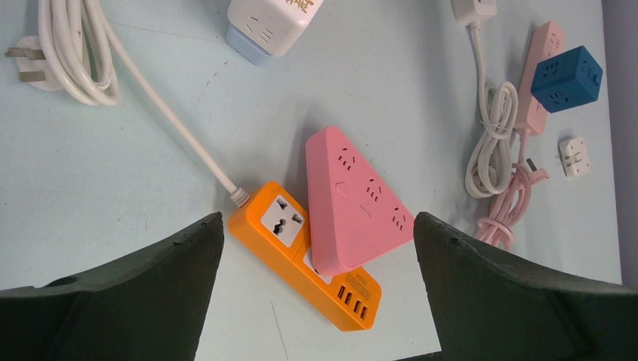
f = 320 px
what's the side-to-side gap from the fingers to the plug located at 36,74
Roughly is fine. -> Left by 7in
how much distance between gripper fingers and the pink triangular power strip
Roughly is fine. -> 6in
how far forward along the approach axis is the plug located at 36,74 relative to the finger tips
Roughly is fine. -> 4in
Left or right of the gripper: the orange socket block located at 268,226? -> Left
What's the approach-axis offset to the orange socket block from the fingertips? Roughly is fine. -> 2in
